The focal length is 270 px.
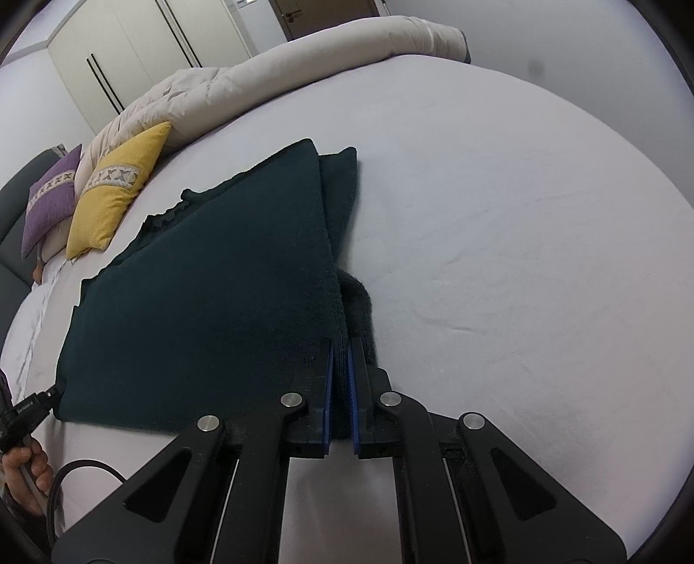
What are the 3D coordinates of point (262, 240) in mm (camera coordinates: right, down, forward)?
(-57, -29, 182)

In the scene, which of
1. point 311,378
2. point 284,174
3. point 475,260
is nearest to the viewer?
point 311,378

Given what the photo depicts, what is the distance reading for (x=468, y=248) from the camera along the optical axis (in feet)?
0.481

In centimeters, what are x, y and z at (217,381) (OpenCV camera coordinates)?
(-7.4, 5.9, 13.7)

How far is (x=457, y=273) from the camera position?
13.9 centimetres

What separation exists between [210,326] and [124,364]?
0.114m

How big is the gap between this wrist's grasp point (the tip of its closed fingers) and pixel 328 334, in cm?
1.3

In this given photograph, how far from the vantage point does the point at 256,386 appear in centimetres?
12.6

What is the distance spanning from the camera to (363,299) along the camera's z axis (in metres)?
0.146

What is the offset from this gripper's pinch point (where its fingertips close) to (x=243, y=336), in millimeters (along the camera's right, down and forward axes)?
(-61, -3, 21)

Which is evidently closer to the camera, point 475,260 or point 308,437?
point 308,437

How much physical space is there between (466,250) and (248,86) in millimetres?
643

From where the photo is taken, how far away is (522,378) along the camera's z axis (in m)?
0.096

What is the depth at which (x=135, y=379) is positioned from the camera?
155 millimetres

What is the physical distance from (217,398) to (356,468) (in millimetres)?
84

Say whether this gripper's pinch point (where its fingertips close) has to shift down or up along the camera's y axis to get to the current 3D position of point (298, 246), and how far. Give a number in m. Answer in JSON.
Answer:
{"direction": "up", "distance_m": 0.058}

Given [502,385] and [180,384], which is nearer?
[502,385]

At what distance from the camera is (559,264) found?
120 millimetres

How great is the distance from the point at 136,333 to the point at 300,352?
7.03 inches

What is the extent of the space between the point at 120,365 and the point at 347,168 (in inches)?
10.82

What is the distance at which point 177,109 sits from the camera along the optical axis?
1.777ft

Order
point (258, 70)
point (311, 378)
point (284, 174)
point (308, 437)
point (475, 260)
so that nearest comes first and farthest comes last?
point (308, 437) < point (311, 378) < point (475, 260) < point (284, 174) < point (258, 70)

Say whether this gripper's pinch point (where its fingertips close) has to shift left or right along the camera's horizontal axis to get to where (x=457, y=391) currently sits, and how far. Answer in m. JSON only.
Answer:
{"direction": "right", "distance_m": 0.050}

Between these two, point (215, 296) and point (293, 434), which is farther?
point (215, 296)

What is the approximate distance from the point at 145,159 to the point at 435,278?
2.627 feet

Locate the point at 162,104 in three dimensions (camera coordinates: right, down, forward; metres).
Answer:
(-0.549, -0.533, 0.535)

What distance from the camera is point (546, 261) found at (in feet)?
0.408
